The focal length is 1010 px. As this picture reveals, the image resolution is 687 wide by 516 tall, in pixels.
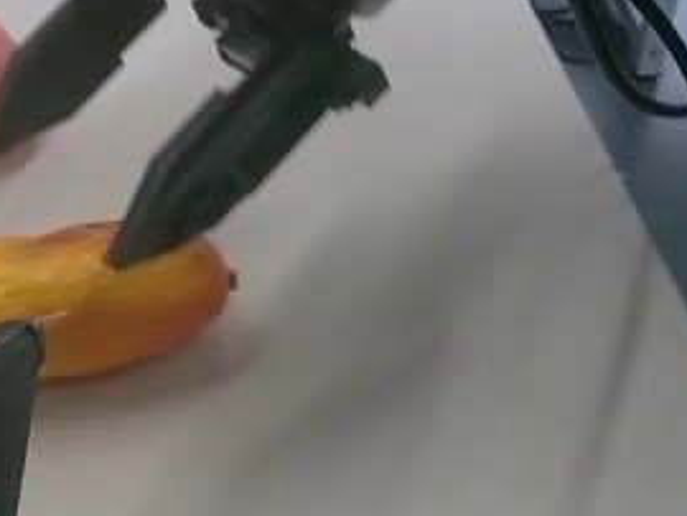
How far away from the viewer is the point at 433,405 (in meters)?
0.318

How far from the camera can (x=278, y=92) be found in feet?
0.903

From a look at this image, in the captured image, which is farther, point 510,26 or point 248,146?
point 510,26

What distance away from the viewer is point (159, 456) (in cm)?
30.6

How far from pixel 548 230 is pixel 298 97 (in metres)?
0.134

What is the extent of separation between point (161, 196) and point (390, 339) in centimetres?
10.1

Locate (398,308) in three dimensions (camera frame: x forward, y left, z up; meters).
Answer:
(0.347, -0.018, -0.018)

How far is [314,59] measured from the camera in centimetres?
27.8

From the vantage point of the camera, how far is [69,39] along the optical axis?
31.9 cm

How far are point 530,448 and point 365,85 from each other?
0.120 m

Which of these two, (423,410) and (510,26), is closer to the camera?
(423,410)

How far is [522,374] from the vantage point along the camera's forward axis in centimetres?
32.7

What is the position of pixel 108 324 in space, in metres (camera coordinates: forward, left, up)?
(0.299, 0.071, -0.020)

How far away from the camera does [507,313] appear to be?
34.5cm

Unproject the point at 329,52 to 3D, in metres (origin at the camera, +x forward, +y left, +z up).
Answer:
(0.280, 0.004, 0.057)

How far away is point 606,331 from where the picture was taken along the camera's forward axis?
34.0 centimetres

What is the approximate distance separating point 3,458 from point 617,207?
1.080 feet

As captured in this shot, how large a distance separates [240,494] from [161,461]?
28 mm

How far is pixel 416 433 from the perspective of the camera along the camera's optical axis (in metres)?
0.311

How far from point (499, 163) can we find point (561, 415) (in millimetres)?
123
